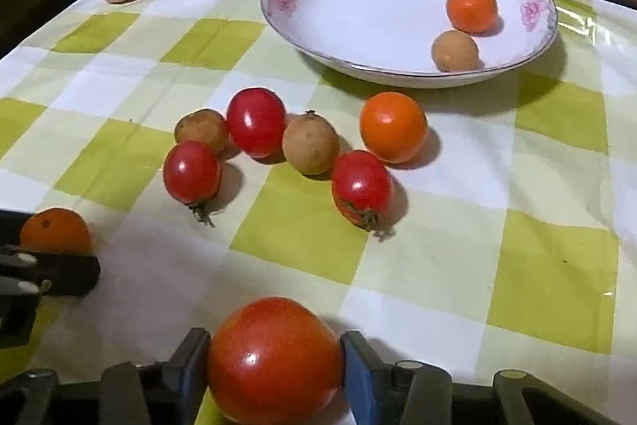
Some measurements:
Which is closer to the camera if you compare the flowered white plate and the brown fruit at 308,139?
=> The brown fruit
What gripper opening do I need for the large red tomato at 273,359?
=> 3.8 centimetres
Which one is deeper in the image, the large red tomato at 273,359 or the orange at 394,125?
=> The orange
